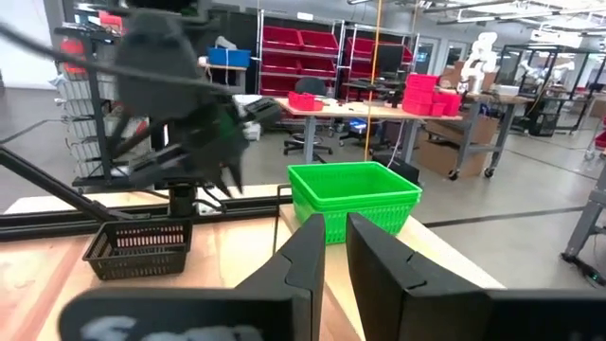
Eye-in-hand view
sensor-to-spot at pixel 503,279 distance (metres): 1.8
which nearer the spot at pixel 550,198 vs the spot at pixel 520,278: spot at pixel 520,278
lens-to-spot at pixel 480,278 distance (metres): 0.3
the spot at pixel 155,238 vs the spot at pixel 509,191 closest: spot at pixel 155,238
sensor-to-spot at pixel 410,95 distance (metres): 2.8
